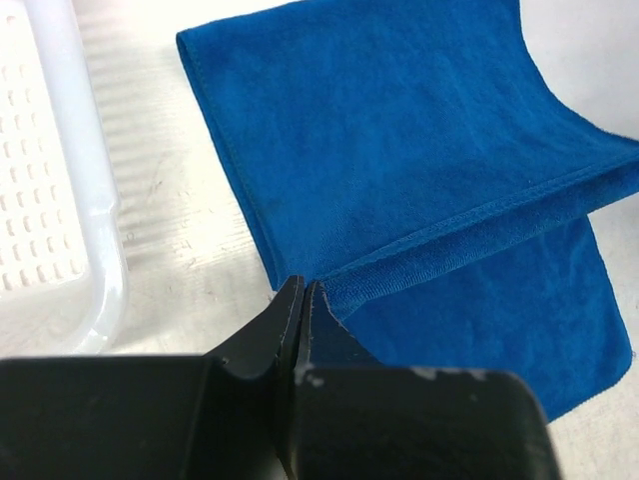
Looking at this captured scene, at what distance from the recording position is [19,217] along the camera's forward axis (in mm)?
244

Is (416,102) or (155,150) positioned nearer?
(155,150)

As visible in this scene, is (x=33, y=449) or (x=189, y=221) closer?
(x=33, y=449)

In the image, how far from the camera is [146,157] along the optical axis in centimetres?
26.7

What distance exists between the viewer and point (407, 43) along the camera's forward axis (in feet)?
1.016

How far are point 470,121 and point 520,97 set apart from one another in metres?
0.059

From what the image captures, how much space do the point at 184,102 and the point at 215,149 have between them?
0.129 ft

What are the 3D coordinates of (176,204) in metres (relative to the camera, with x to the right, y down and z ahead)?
(-0.097, -0.027, 0.269)

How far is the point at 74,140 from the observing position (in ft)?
0.808

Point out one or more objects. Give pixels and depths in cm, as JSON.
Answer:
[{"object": "towel", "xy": [398, 151], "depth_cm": 29.3}]

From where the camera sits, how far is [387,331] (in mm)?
295

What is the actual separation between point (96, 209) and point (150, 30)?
5.23 inches

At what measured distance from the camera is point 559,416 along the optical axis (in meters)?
0.323

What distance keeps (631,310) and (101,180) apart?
44.6 centimetres

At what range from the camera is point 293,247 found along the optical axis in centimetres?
26.9

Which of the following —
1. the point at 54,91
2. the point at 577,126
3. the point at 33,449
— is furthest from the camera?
the point at 577,126

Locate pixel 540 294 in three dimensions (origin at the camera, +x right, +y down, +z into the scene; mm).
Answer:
(187, 42, 327)

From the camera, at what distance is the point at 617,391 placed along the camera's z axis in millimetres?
340
